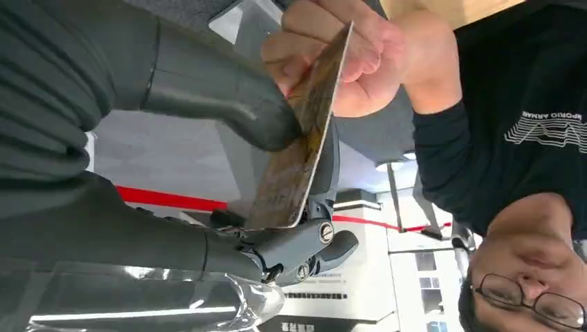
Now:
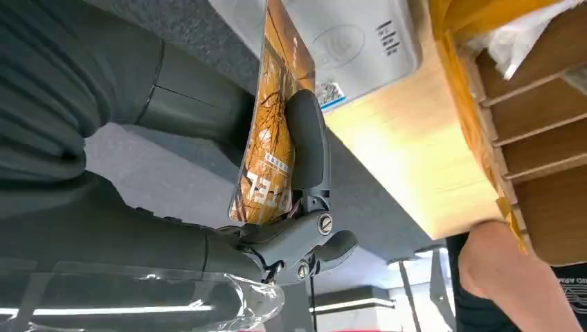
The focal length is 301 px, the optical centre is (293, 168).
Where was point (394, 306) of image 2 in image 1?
[380, 208]
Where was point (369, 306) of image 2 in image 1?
[357, 207]
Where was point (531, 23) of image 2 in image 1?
out of view
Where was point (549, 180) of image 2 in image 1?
out of view
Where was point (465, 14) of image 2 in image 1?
out of view
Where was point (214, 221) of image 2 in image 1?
hidden
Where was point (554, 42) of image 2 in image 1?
out of view
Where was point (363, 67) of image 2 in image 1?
out of view
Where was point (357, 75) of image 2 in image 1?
out of view
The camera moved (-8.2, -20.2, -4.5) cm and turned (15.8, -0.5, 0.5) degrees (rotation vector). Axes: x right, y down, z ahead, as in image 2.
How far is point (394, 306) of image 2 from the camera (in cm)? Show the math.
Match in image 1: (380, 208)
Lens distortion: small
Without the rotation = (380, 208) rotated by (-15.8, 0.5, -0.5) degrees = (391, 297)
Disparity in y = 297 − 306 = -9 px, too small to triangulate
Depth by eye ≈ 531.6 cm
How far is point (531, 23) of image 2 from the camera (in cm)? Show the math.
Match in image 1: out of view, so can't triangulate
Depth by eye ≈ 13.0 cm
